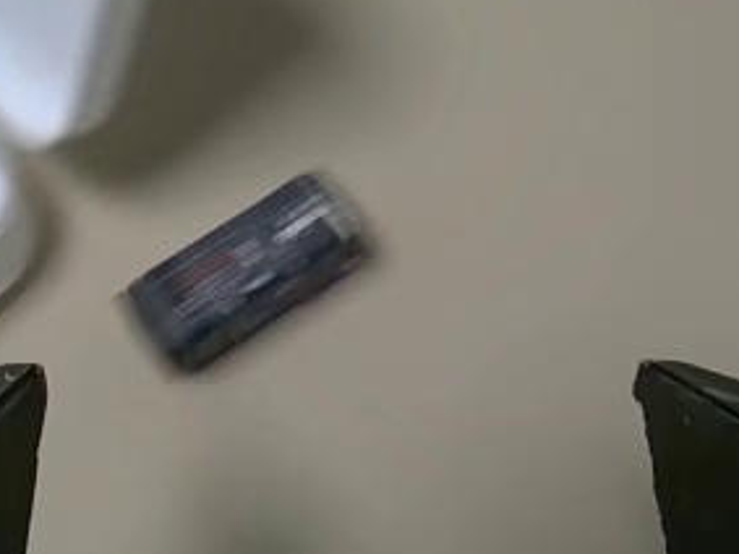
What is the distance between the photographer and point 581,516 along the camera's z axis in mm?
183

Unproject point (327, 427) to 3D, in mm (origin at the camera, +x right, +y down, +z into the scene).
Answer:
(-8, 27, 184)

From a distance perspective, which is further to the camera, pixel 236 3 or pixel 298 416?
pixel 236 3

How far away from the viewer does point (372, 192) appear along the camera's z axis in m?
0.202

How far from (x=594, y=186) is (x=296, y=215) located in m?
0.060

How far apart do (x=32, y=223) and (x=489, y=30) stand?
0.328 feet

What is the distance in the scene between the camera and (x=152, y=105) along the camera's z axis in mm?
207

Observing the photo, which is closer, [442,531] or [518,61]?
[442,531]

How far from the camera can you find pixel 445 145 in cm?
20.7

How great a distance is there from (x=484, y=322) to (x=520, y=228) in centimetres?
2.0

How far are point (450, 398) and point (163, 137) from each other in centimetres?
7.7

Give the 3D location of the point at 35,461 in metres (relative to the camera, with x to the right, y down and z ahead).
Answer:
(-0.038, 0.021, 0.114)

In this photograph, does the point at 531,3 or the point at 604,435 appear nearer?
the point at 604,435

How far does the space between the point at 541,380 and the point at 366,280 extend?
0.037 m

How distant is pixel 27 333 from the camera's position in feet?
0.609

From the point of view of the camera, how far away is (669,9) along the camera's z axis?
0.723 ft

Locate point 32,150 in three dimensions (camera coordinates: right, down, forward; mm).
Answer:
(-67, -25, 201)

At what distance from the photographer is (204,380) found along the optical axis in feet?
0.609

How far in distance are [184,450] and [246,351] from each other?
0.022m

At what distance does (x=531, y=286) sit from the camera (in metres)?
0.197

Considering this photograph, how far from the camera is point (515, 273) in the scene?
197 millimetres
